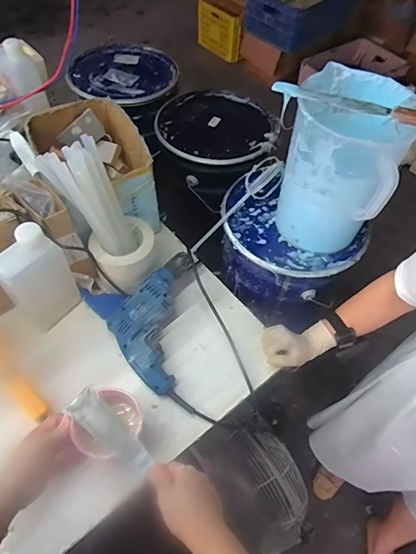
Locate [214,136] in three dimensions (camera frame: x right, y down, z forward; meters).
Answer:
(0.015, -0.340, 0.943)

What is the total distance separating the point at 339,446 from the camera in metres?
0.947

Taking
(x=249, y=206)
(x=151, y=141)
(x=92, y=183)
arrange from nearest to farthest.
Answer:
1. (x=92, y=183)
2. (x=249, y=206)
3. (x=151, y=141)

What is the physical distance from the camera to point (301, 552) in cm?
121.6

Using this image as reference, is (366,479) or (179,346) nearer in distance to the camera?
(179,346)

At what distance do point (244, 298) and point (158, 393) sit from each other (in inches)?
11.59

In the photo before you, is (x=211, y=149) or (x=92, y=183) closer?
(x=92, y=183)

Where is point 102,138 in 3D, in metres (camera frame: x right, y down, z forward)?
(-0.230, -0.301, 0.849)

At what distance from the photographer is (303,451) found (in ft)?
4.416

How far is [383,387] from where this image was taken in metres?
0.780

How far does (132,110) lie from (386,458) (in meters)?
1.014

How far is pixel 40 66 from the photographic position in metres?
1.042

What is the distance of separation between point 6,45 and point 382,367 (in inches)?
43.54

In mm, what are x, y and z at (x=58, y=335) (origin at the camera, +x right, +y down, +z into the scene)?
(-280, 110, 730)

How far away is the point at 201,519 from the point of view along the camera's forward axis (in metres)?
0.455

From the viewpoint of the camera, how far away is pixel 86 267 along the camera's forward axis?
737mm

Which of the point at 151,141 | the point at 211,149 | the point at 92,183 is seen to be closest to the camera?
the point at 92,183

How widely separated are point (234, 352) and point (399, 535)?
35.57 inches

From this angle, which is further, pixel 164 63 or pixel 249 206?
pixel 164 63

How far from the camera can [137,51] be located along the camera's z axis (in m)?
1.125

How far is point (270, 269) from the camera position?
0.725m

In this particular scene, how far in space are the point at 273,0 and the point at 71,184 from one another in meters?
2.196

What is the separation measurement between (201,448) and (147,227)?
0.682 meters
